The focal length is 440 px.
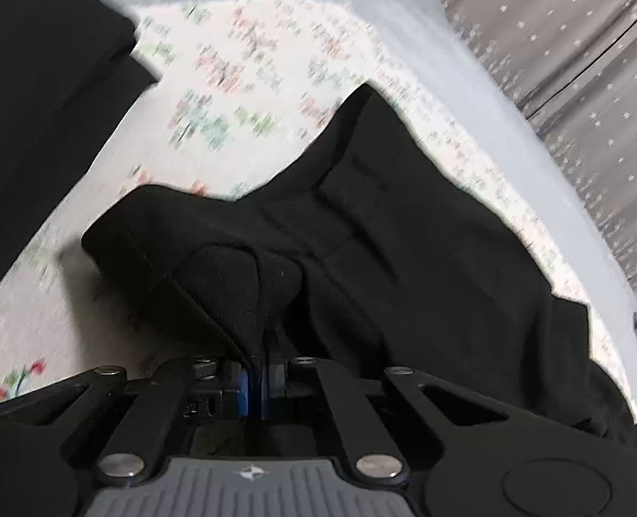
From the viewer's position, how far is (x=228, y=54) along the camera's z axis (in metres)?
0.307

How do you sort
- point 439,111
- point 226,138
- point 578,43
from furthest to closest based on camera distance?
point 578,43 → point 439,111 → point 226,138

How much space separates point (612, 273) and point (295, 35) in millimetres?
1118

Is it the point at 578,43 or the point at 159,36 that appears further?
the point at 578,43

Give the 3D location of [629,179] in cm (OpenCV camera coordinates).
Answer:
(166.5, -37.9, 184.6)

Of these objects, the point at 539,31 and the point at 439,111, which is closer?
the point at 439,111

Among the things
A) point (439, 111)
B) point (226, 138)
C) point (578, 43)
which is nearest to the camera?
point (226, 138)

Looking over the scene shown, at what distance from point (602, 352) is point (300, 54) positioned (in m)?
0.604

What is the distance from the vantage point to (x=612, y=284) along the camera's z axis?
0.943 meters

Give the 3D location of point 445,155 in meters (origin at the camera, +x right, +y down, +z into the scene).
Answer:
(0.147, -0.115, 0.474)

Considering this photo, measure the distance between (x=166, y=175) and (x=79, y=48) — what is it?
3.18 inches

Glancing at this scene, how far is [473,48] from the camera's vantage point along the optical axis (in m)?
1.899

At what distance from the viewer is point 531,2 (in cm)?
165.9

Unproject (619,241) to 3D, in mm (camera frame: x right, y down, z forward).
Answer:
(1682, -67, 1994)

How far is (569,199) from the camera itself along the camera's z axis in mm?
1046

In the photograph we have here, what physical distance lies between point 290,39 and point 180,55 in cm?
15.4

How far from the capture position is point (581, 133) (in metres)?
1.864

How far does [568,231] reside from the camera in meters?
0.799

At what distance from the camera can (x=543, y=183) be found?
2.819 feet

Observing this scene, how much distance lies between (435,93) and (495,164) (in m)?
0.143

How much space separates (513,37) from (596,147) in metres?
0.694

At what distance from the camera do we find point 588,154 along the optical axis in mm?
1902

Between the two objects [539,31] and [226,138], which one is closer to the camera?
[226,138]
